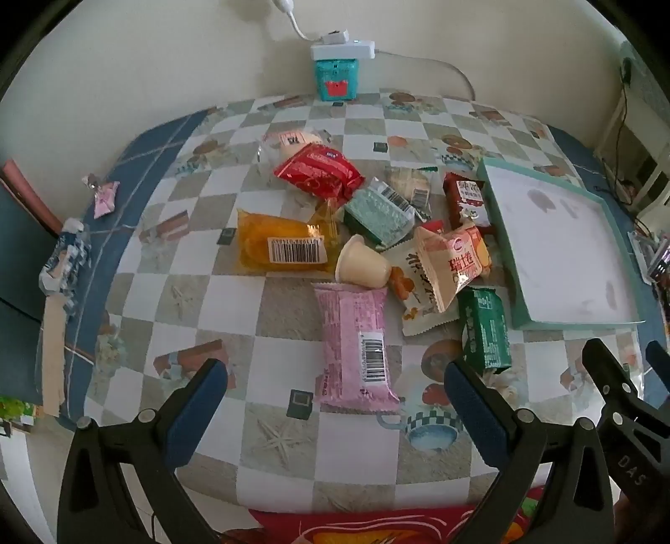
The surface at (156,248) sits 28.2 centimetres from the camera.
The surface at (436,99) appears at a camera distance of 39.4 centimetres.
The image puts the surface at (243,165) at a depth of 33.2 centimetres.
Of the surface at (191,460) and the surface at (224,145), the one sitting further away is the surface at (224,145).
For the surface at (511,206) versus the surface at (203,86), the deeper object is the surface at (203,86).
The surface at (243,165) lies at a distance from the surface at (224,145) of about 9.1 centimetres.
